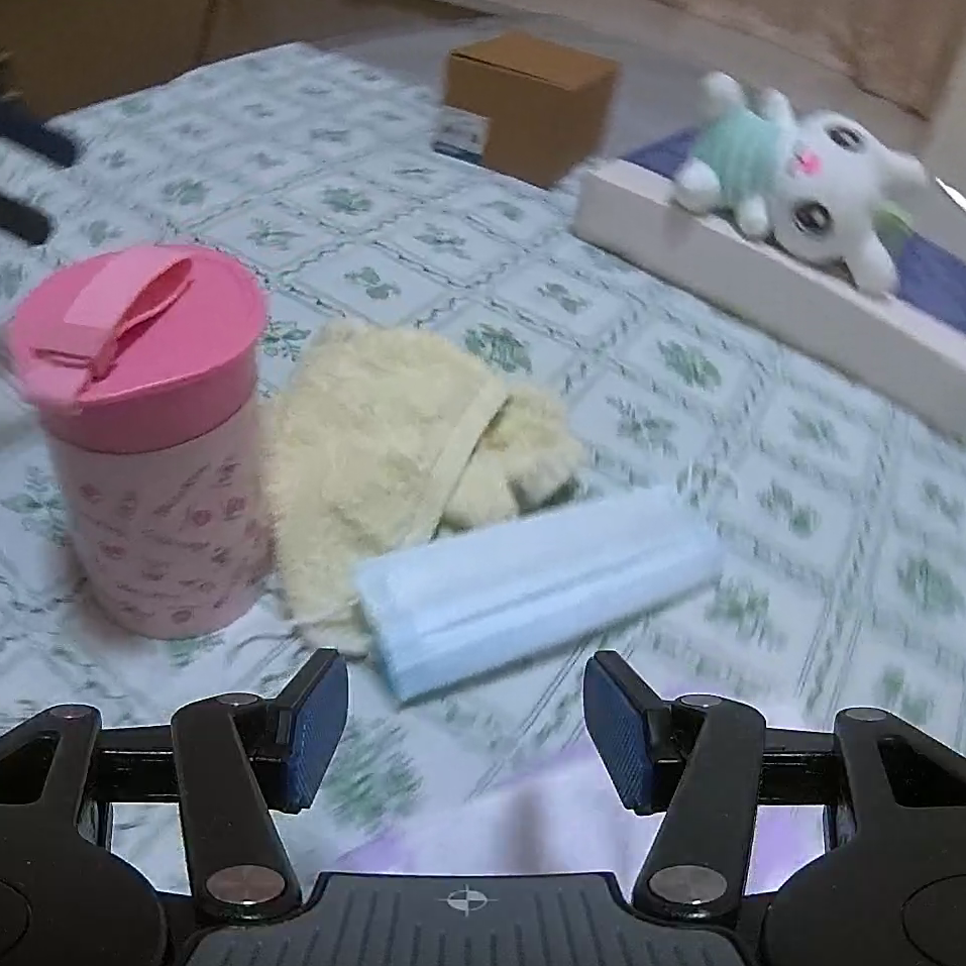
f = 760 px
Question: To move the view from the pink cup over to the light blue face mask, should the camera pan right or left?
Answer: right

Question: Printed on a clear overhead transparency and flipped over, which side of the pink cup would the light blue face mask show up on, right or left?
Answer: left

